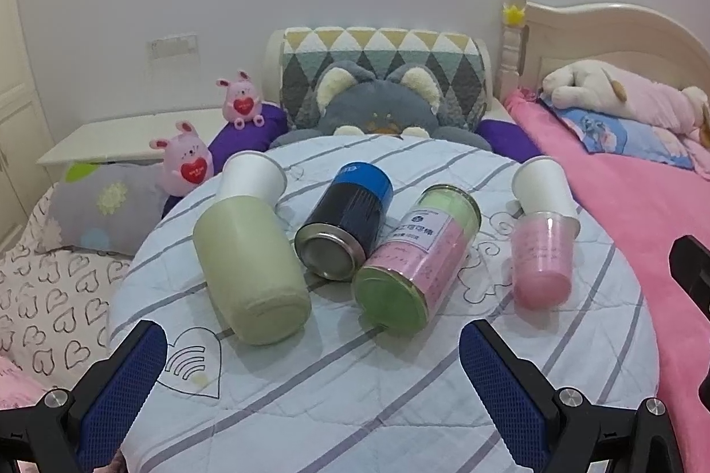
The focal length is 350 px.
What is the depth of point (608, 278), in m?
0.264
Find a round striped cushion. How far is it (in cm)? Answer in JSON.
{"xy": [376, 417], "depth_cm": 20.3}
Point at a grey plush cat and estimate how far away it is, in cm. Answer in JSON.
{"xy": [376, 108], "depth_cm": 90.6}
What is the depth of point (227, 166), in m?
0.354
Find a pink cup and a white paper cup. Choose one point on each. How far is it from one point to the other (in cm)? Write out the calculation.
Pink cup: pixel (543, 259), depth ≈ 23.4 cm
White paper cup: pixel (251, 178), depth ≈ 33.4 cm
Offset in the image plane ≈ 25.1 cm
Depth offset = 33.4 − 23.4 = 10.0 cm
Total distance = √(offset in the image plane² + depth offset²) = √(25.1² + 10.0²) = 27.0 cm
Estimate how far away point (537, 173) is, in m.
0.320
